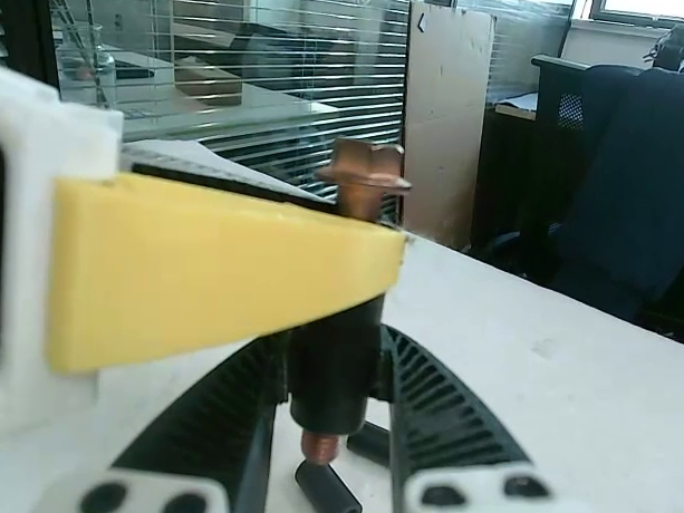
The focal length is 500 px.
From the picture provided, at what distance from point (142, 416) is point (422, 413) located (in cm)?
24.2

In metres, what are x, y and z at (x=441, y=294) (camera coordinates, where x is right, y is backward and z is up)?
(0.088, -0.446, -0.034)

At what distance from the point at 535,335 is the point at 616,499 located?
150mm

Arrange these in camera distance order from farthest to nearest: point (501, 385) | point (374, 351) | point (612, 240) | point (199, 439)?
point (612, 240)
point (501, 385)
point (374, 351)
point (199, 439)

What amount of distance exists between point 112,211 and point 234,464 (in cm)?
4.4

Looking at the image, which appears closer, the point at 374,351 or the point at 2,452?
the point at 374,351

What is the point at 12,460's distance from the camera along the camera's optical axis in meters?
0.25

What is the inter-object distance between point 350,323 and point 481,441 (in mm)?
41

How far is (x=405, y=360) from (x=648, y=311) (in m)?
0.73

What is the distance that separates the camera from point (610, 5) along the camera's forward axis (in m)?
2.24

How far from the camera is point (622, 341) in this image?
0.41 meters

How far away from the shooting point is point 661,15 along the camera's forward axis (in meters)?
2.15

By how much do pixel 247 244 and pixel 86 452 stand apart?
0.25 m

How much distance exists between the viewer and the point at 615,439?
0.31 metres

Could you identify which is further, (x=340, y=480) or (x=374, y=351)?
(x=340, y=480)

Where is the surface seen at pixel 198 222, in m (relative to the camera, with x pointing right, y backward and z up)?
(-0.020, -0.071, 0.005)

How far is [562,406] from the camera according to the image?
32.8 cm

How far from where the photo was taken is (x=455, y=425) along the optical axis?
0.09 metres

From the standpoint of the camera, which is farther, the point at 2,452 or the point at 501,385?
the point at 501,385

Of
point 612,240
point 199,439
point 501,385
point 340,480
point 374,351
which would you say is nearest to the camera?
point 199,439

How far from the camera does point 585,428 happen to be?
31.2 cm

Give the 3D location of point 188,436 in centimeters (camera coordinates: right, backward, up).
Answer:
(-2.6, -8.7, -3.1)

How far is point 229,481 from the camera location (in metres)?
0.08
